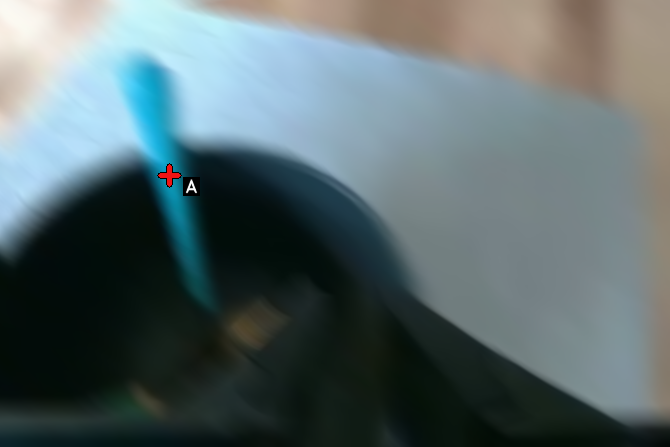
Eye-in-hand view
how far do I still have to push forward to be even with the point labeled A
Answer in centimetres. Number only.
8.9
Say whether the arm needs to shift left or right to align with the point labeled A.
left
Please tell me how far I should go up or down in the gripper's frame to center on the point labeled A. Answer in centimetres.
up by 0.8
